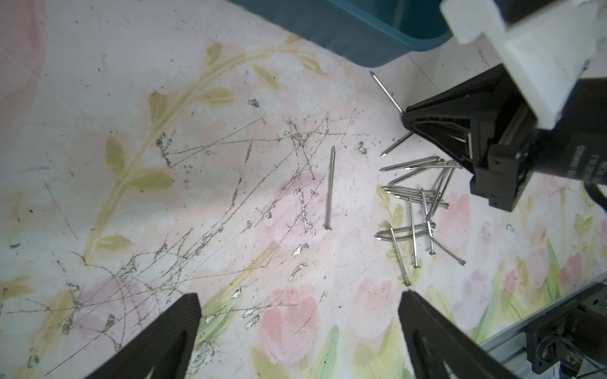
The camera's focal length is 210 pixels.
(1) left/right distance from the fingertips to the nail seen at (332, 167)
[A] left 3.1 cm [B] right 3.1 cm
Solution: B
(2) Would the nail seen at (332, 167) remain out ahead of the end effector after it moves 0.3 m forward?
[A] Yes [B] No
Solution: B
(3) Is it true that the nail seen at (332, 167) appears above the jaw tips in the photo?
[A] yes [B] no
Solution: A
